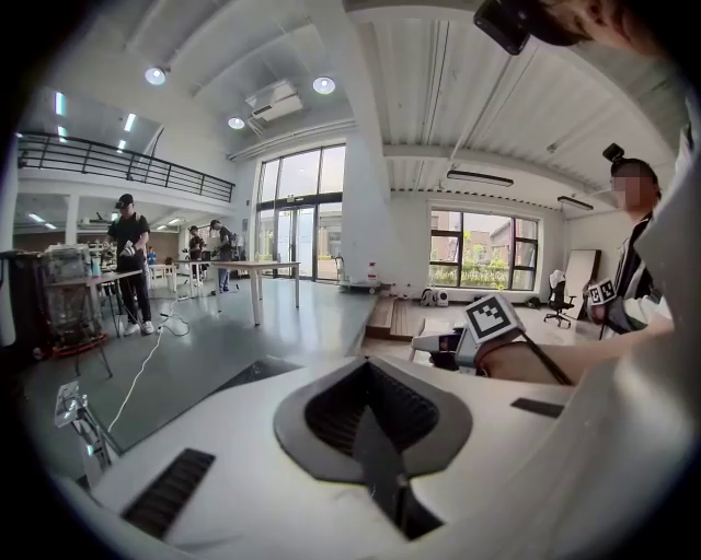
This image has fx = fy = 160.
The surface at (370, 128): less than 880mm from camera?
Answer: no
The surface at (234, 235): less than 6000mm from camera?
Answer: yes
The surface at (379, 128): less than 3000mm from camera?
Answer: yes
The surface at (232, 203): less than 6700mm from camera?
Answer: yes
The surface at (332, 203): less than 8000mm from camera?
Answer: yes
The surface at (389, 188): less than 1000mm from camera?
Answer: no
